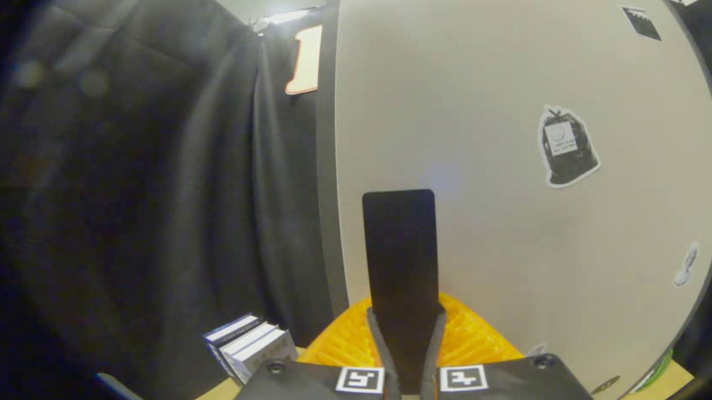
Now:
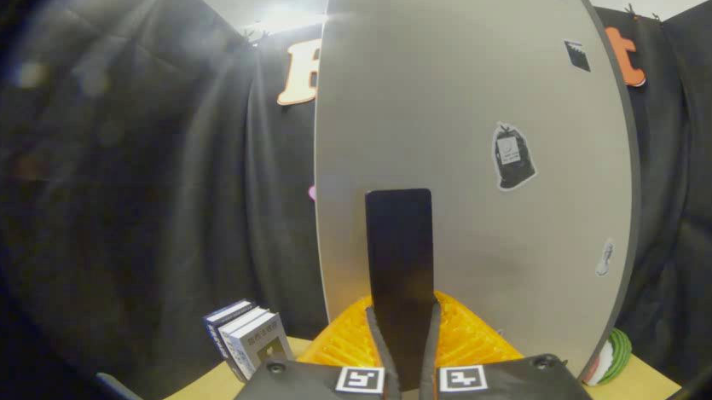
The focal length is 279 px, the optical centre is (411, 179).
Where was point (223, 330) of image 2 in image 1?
[225, 350]
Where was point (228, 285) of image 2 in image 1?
[234, 293]
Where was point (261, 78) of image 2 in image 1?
[267, 67]
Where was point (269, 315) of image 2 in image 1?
[278, 332]
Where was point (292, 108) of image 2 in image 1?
[300, 99]
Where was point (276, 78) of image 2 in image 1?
[284, 66]
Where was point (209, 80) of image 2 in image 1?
[209, 71]
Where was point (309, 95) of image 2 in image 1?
[320, 83]
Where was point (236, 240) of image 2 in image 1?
[244, 243]
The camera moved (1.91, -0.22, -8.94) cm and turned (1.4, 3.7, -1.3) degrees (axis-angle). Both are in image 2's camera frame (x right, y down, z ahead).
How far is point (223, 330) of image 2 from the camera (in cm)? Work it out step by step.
In image 1: (225, 350)
Lens distortion: too large to triangulate
Depth ≈ 33.3 cm
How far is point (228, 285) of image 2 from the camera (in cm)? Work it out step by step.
In image 1: (234, 293)
Lens distortion: too large to triangulate
Depth ≈ 61.3 cm
